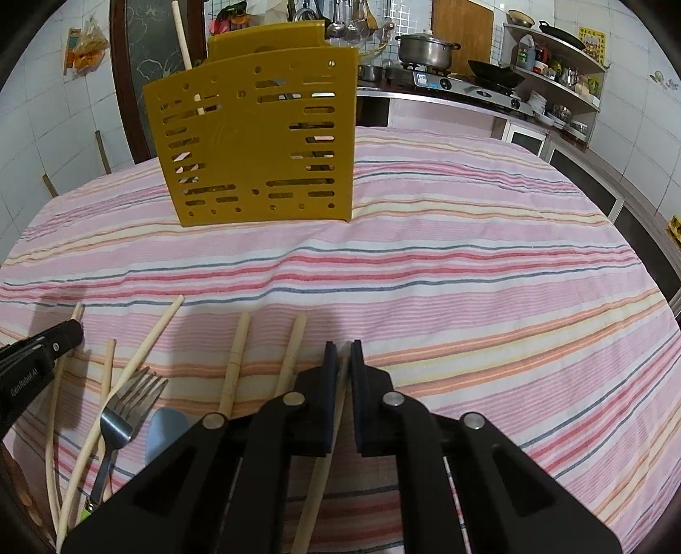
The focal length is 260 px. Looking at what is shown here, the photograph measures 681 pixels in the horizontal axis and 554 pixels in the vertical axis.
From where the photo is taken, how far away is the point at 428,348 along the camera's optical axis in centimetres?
12.5

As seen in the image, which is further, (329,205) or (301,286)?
(329,205)

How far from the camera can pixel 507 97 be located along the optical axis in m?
0.819

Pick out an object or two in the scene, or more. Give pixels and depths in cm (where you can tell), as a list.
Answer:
- loose fork [124,409]
- striped bench [468,277]: 15.7 cm
- yellow holder [256,141]: 15.2 cm

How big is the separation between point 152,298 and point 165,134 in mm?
118

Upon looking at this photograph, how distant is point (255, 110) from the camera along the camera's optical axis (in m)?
0.136

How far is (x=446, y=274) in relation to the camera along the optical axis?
0.158m

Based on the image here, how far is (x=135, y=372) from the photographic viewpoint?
0.354 feet

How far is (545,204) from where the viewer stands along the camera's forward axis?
0.761 ft

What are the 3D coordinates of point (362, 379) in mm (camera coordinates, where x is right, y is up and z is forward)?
(8, -36, 90)

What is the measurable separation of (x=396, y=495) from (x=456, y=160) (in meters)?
0.332

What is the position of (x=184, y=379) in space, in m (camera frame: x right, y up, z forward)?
(-0.080, -0.051, 0.109)

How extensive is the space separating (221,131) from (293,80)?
59 millimetres

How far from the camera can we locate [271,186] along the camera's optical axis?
178 millimetres

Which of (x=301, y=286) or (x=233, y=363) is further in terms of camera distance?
(x=301, y=286)

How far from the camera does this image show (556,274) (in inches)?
6.26

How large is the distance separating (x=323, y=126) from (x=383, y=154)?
146 mm
